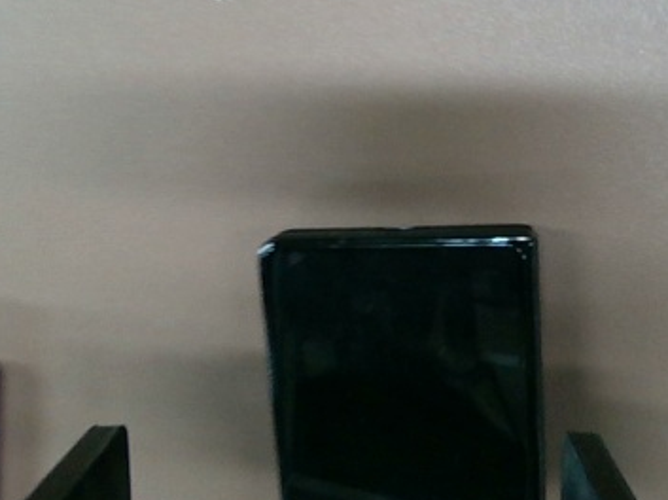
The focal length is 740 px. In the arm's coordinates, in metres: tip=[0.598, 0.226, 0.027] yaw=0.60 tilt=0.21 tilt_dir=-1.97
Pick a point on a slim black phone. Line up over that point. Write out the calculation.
Slim black phone: pixel (402, 332)
Spot straight below the gripper: (355, 429)
Gap right in the picture ≈ 0.011 m
Gap up in the picture ≈ 0.024 m
Picture right, in the arm's axes = (cos(yaw), sin(yaw)) = (cos(0.60), sin(0.60)) = (0.825, 0.565)
Picture up, in the arm's axes = (-sin(yaw), cos(yaw)) = (-0.565, 0.825)
Move = gap right * picture right + gap up * picture up = 0.011 * (0.825, 0.565) + 0.024 * (-0.565, 0.825) = (-0.004, 0.026) m
Target = tip + move = (0.598, 0.226) + (-0.004, 0.026) = (0.594, 0.252) m
Distance to move = sqrt((-0.004)^2 + 0.026^2) = 0.026 m
Already lined up (within 0.02 m)? 0.026 >= 0.02, so no
